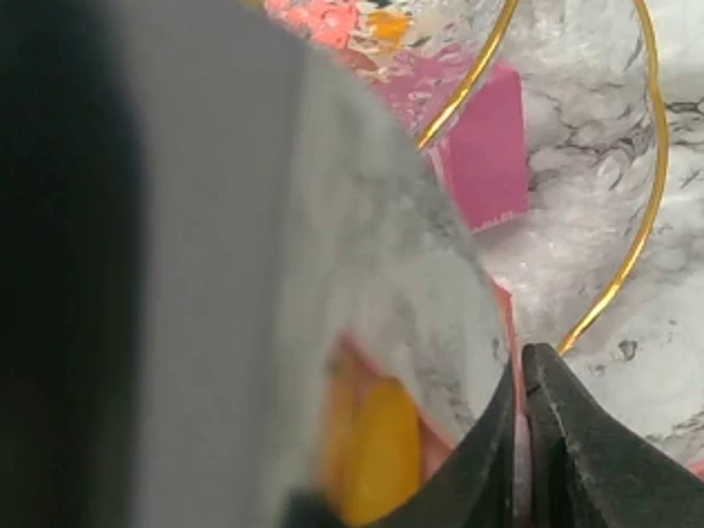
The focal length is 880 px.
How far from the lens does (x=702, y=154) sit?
0.975ft

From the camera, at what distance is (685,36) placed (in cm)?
31.5

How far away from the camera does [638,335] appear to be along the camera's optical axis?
0.938ft

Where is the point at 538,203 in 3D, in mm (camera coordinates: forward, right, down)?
(317, 69, -22)

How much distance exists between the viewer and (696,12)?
31.7 centimetres

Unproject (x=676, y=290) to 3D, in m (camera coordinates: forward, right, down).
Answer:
(0.286, 0.110, 0.009)

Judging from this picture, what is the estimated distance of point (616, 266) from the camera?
0.297 metres

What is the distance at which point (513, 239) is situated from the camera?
1.038ft

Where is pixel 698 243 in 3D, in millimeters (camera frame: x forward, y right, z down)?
(287, 119, -7)

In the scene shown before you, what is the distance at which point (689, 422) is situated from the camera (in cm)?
27.0

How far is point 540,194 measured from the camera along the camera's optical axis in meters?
0.318

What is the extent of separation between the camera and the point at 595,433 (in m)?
0.098

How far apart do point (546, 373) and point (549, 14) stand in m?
0.251
